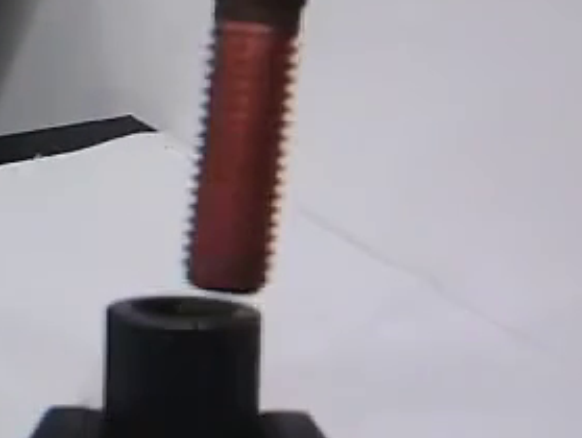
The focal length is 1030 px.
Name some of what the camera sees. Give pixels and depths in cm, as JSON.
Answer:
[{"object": "black sleeve", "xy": [180, 418], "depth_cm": 10.6}, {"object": "bolt", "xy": [243, 153], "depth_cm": 9.7}]

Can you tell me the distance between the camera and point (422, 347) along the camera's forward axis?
71.7 centimetres

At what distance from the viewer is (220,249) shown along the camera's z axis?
0.324 ft

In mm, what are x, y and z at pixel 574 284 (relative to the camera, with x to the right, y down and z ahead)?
(202, 47, 777)

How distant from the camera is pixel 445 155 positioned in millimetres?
806

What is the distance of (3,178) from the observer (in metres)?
0.748

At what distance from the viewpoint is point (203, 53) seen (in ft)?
2.940

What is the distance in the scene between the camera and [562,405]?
0.707m

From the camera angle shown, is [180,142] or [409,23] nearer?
[409,23]

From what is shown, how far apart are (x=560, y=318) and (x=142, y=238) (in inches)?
12.22

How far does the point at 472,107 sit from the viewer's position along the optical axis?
2.584 ft

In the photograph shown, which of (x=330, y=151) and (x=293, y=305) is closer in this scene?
(x=293, y=305)

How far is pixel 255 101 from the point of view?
97 millimetres

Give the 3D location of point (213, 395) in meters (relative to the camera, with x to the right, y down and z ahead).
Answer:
(-0.008, 0.018, 0.107)

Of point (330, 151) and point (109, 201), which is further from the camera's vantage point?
point (330, 151)

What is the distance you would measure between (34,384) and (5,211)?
20.0cm

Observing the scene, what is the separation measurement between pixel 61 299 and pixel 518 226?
1.151 ft

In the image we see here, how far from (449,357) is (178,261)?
7.68 inches
